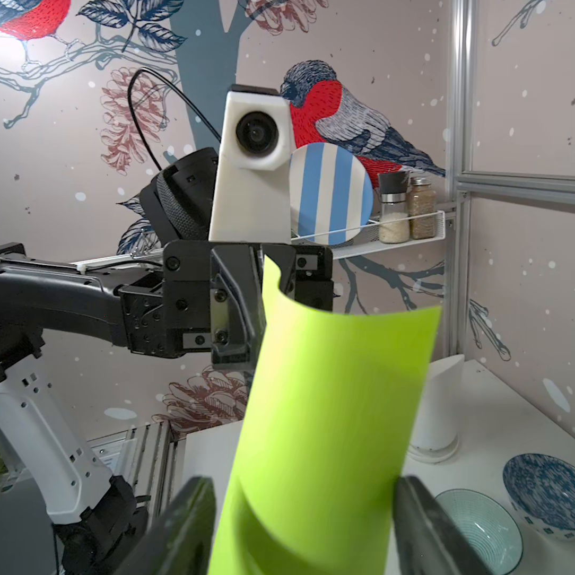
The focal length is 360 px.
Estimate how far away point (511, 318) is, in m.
0.76
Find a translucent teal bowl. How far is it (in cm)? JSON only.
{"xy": [485, 523], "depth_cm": 48.5}
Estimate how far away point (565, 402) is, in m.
0.67
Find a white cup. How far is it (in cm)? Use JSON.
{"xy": [435, 430], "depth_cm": 60.6}
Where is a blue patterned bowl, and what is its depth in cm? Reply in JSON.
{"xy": [559, 503], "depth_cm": 52.3}
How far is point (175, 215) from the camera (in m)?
0.27
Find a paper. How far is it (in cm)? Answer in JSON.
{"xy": [332, 514], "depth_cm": 8.4}
